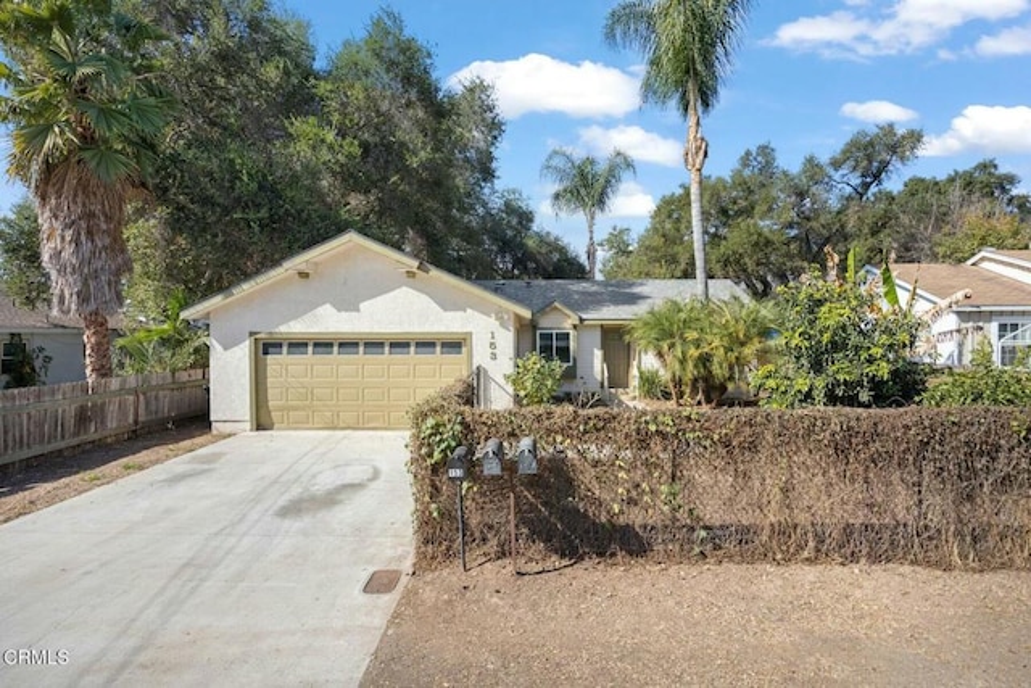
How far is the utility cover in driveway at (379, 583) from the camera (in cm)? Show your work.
Endpoints: (362, 592), (401, 571)
Physical size ≈ 38.6 cm
Size in pixels = √((401 - 362)² + (592 - 571)²) = 44 px
Focal length ≈ 600 px
Depth = focal length × physical size / size in pixels = 600 × 38.6 / 44 = 526.4 cm
